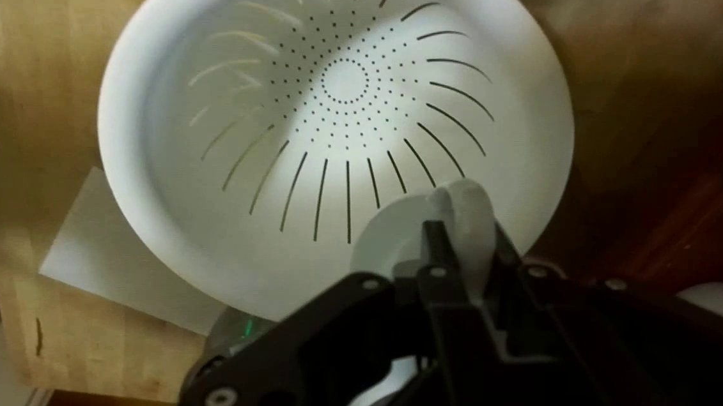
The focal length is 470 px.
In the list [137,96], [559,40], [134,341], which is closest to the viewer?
[137,96]

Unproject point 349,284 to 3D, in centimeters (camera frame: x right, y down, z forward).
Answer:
(-0.3, 2.1, 12.0)

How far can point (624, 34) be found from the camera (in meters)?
0.382

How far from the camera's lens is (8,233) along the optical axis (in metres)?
0.503

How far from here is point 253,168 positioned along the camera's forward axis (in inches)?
15.64

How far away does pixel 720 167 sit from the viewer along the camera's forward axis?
29.0 cm

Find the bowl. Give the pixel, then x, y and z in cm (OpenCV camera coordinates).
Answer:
(123,139), at (-12.7, -3.4, 25.5)

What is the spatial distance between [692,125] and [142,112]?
1.531ft

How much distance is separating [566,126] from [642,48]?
0.202m

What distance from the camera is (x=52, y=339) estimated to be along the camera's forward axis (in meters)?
0.609

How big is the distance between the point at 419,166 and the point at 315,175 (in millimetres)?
93

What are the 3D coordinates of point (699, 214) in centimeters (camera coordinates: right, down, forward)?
(21.7, 0.7, 29.5)

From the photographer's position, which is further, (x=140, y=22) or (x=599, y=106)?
(x=599, y=106)

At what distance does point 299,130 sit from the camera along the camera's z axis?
41.6 cm

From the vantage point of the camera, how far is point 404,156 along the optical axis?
42.1 cm

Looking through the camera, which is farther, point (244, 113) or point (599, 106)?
point (599, 106)

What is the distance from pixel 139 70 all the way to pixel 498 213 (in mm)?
229

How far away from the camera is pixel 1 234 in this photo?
19.86 inches
